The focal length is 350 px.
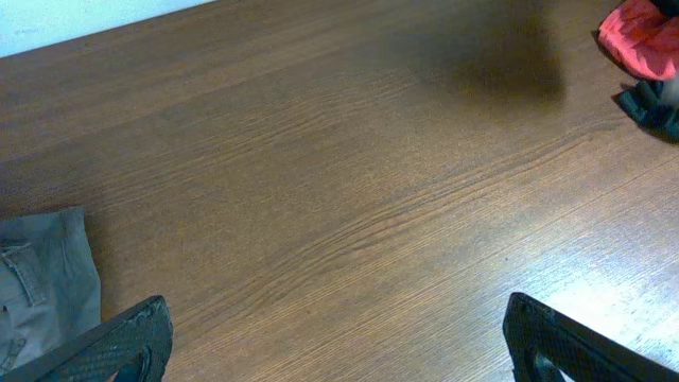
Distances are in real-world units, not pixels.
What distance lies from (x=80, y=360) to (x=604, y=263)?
1.710 feet

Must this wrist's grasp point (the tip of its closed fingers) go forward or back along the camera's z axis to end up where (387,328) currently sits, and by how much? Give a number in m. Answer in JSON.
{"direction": "forward", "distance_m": 0.274}

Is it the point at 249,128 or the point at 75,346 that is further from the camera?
the point at 249,128

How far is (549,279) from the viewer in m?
0.407

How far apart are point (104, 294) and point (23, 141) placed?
21.0cm

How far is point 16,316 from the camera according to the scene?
27.5 cm

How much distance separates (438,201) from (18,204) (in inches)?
18.68

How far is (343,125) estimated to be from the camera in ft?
1.466

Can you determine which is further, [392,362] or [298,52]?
[298,52]

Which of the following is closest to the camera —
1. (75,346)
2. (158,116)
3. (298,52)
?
(75,346)

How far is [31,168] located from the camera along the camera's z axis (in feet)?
1.264

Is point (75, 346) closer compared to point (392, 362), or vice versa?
point (75, 346)

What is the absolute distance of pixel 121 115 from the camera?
41.8cm

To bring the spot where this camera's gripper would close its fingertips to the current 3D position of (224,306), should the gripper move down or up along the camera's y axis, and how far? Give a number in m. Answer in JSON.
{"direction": "down", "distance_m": 0.086}

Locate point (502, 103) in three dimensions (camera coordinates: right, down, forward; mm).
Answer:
(230, -126, 488)

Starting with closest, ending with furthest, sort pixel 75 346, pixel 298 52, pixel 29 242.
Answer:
pixel 75 346, pixel 29 242, pixel 298 52

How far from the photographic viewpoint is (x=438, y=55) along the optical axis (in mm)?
504

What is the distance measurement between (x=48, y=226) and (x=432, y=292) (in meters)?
0.413

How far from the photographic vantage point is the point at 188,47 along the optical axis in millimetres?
462

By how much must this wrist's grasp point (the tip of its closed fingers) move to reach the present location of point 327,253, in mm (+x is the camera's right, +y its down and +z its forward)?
(-14, 35, 295)

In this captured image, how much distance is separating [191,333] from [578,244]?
46.3 cm

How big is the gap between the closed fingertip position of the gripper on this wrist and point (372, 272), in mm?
301

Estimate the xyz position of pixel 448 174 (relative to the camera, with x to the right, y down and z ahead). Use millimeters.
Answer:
(137, -22, 440)

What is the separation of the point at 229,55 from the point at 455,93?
12.45 inches

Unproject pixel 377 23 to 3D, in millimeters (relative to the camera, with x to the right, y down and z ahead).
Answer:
(54, -250, 512)

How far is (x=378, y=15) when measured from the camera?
51.7cm

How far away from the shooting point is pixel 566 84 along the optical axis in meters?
0.513
